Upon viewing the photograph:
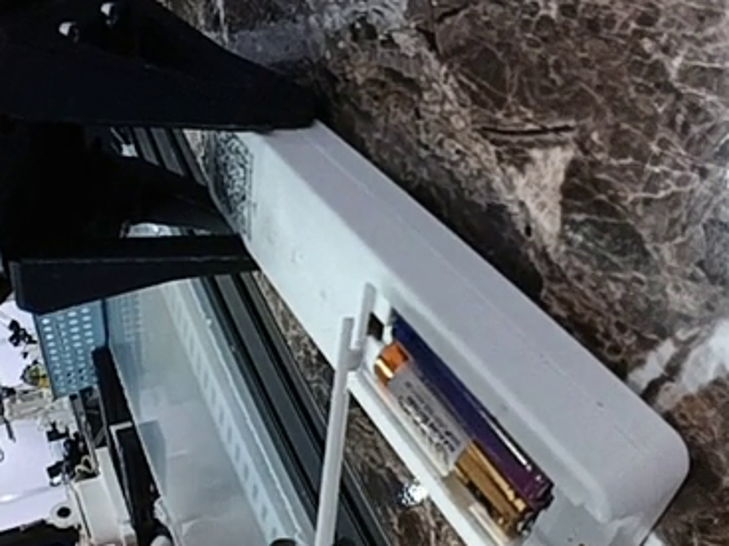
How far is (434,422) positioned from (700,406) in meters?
0.04

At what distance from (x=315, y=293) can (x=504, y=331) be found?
1.95 inches

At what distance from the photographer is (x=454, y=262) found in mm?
114

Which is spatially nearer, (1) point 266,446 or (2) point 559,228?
(2) point 559,228

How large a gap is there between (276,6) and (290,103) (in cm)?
4.1

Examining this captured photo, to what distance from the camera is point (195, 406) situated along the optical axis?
14.80 inches

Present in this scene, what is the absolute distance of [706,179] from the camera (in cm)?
7.9

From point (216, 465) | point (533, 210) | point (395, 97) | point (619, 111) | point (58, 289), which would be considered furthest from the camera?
point (216, 465)

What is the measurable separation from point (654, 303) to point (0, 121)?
5.71 inches

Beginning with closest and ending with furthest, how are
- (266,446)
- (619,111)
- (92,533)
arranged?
(619,111) < (266,446) < (92,533)

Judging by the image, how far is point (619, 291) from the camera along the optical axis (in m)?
0.10

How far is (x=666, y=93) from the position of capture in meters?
0.08

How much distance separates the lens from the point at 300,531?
246 mm

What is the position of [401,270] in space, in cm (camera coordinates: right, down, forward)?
(0.6, 0.0, 11.3)

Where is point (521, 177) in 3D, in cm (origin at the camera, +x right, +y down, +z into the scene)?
(2.6, -1.6, 11.0)

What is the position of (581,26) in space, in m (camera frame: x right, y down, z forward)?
(0.032, -0.035, 0.090)

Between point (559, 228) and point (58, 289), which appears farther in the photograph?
point (58, 289)

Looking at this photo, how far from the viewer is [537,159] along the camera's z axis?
105 millimetres

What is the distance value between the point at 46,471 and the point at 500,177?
12.013ft

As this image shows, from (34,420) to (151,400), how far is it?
9.929 ft

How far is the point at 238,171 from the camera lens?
0.17 m

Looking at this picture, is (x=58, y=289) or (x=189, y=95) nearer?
(x=189, y=95)

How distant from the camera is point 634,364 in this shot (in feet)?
0.32
